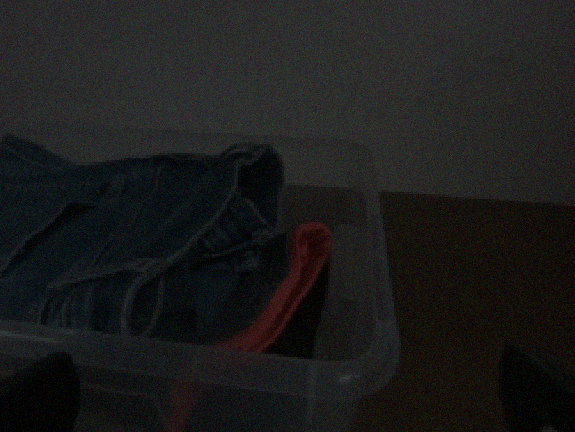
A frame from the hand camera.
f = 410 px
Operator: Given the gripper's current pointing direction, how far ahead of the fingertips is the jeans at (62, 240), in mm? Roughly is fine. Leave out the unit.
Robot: 162
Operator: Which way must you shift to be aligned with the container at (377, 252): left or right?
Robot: right
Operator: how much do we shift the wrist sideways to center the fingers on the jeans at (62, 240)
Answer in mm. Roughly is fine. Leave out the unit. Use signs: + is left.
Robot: 136
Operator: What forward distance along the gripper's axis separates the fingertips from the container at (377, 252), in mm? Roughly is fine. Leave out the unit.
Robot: 113
